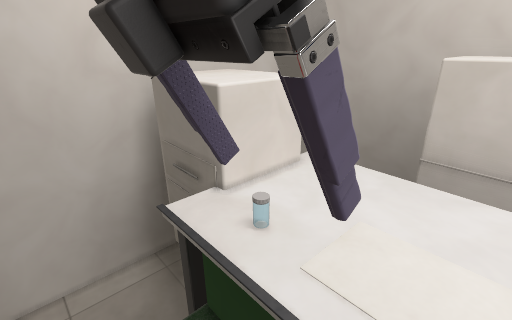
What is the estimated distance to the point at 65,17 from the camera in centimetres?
141.9

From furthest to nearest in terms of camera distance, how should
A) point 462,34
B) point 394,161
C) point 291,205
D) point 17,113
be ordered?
point 394,161, point 462,34, point 17,113, point 291,205

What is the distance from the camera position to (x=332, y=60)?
0.410 ft

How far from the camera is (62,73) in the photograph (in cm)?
147.3

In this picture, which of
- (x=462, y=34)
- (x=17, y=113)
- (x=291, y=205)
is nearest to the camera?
(x=291, y=205)

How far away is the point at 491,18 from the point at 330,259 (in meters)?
1.818

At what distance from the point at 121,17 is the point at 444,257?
1047 millimetres

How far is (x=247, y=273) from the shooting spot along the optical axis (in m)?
0.814

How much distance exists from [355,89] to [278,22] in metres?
2.508

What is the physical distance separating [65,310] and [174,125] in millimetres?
1316

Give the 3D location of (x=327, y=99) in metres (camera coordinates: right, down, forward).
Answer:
(0.033, -0.028, 0.131)

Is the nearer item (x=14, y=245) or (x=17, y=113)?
(x=17, y=113)

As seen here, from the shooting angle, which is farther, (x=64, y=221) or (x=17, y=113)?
(x=64, y=221)

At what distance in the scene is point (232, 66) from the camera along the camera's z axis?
217.9 cm

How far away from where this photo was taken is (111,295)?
5.869ft

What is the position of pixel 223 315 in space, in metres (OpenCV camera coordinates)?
(-0.120, 0.575, 1.039)

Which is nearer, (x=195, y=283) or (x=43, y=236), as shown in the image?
(x=195, y=283)

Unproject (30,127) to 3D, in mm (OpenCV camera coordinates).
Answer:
(-1158, -167, 1444)

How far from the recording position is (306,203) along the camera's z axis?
117.4cm

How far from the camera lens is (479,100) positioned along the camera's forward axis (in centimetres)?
130.8

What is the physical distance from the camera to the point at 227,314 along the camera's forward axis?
1010 millimetres

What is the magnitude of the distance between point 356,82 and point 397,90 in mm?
348

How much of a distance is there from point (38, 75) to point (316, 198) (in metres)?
1.488
